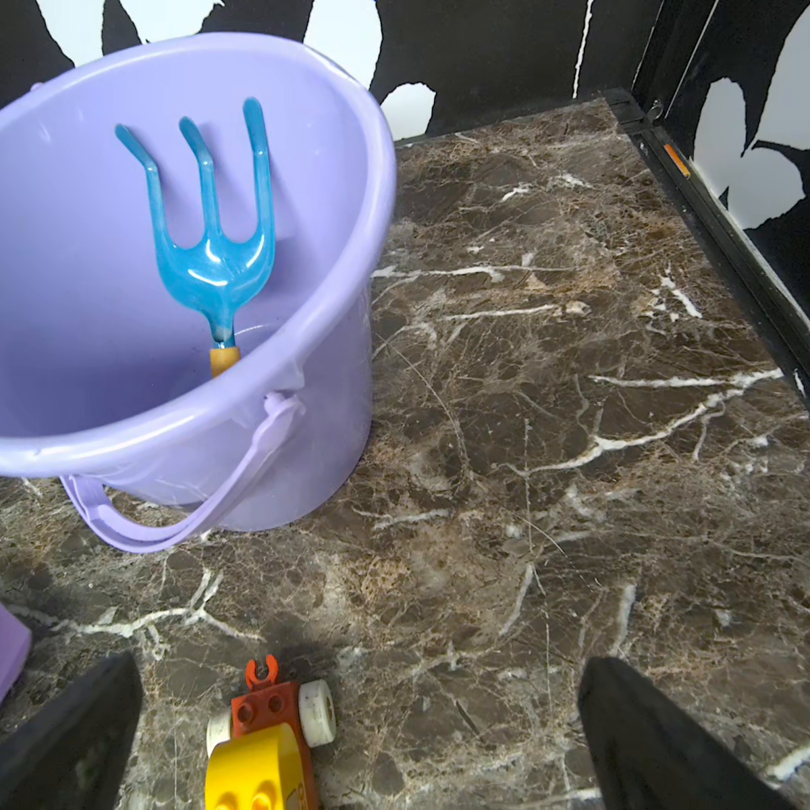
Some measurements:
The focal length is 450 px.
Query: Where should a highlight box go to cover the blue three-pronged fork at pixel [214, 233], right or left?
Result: Left.
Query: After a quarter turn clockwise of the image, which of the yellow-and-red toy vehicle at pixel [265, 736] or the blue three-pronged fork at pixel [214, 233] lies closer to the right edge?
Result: The blue three-pronged fork.
